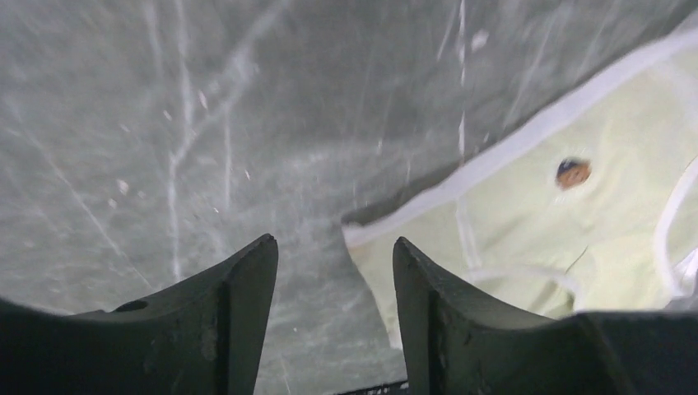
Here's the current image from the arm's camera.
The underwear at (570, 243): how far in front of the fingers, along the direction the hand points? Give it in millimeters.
Approximately 56 millimeters
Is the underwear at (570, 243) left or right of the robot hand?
Right
